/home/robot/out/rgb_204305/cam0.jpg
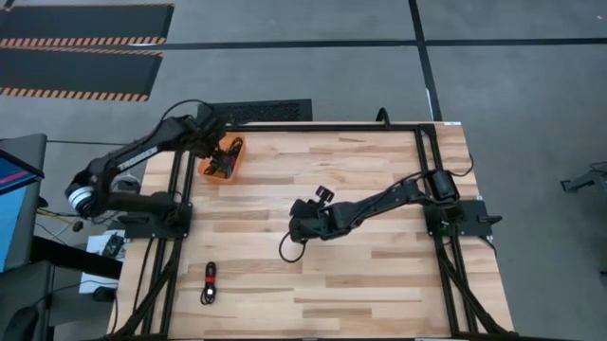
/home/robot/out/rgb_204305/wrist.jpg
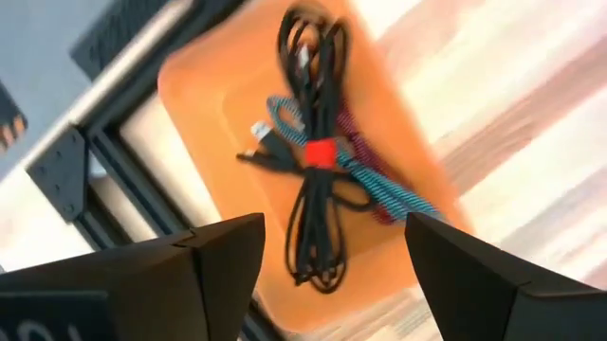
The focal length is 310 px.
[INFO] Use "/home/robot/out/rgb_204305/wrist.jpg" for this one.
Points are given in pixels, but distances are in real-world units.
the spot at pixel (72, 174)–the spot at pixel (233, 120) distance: 5.7 inches.
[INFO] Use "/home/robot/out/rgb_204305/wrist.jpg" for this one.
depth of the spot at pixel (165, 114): 10.2 inches.
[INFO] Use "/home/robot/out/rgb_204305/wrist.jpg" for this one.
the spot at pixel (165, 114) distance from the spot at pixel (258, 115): 3.2 inches.
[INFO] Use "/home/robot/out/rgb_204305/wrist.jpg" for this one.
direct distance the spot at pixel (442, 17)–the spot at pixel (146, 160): 10.4 inches.
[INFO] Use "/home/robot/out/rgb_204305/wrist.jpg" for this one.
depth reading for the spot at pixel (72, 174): 10.1 inches.
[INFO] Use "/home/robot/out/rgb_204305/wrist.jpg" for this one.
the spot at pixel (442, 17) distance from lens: 8.8 inches.
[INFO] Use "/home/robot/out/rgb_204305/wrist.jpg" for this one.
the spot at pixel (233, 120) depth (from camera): 9.9 inches.
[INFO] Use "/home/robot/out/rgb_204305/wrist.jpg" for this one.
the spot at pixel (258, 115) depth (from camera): 9.7 inches.
